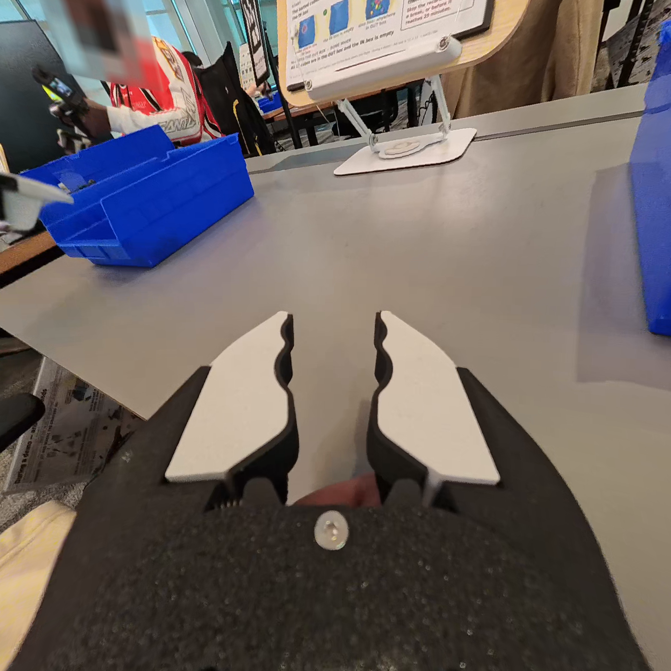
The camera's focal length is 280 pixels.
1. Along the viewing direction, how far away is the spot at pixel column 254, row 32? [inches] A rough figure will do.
42 inches or so.
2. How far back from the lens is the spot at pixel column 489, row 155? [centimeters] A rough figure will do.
That's 40 centimeters.
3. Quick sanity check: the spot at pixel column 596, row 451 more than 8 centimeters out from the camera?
yes
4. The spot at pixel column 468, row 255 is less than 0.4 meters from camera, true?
yes
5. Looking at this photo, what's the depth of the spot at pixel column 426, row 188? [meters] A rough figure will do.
0.38 meters.
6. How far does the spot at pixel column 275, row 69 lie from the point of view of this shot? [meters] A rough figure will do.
Depth: 1.14 meters.
